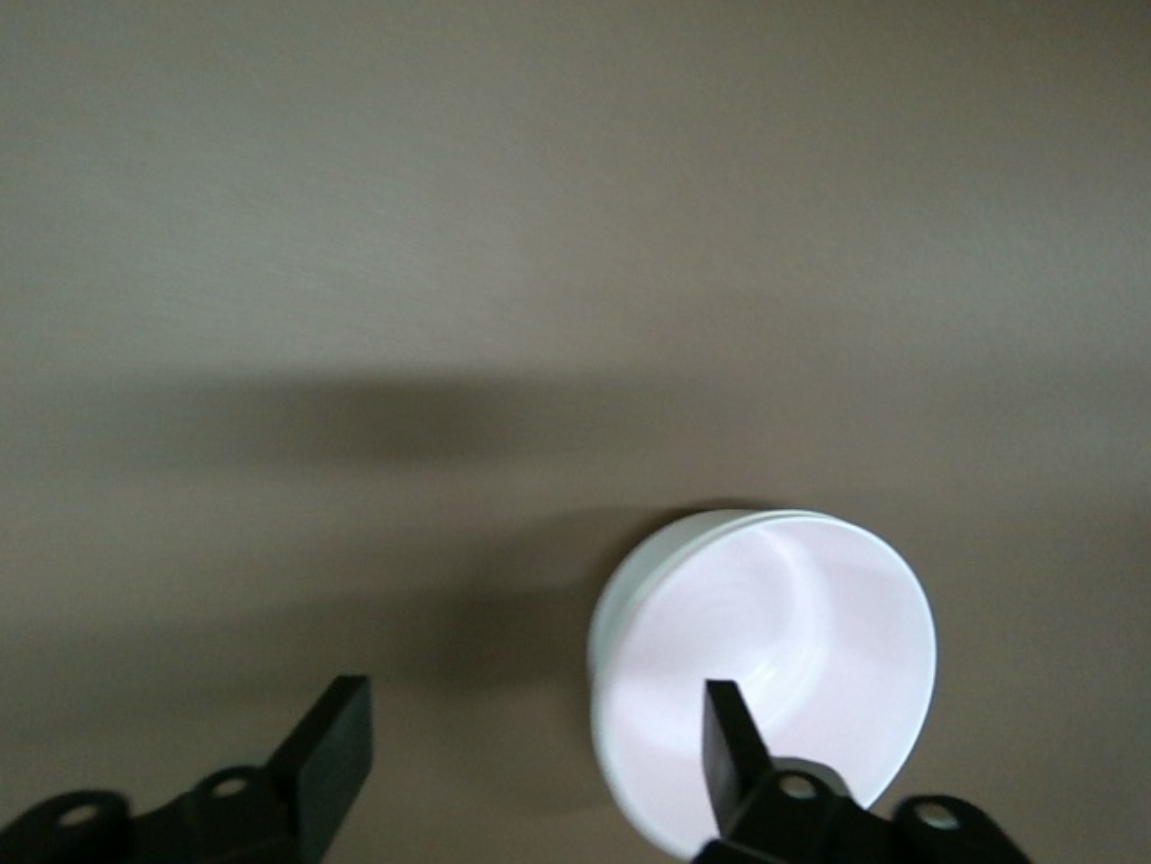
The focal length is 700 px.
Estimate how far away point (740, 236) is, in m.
0.246
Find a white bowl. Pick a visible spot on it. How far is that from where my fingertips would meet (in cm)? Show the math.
Where the fingertips would meet: pixel (537, 703), depth ≈ 16.4 cm
White bowl: pixel (794, 603), depth ≈ 26.0 cm
Ahead = object depth - fingertip depth = 26.0 - 16.4 = 9.6 cm
Right of the fingertips ≈ 9.0 cm
Down from the fingertips ≈ -0.1 cm
Straight-line distance = √(ahead² + right² + down²) = √(9.6² + 9.0² + (-0.1)²) = 13.2 cm
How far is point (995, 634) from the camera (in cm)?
31.2
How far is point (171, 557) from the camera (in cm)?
21.3
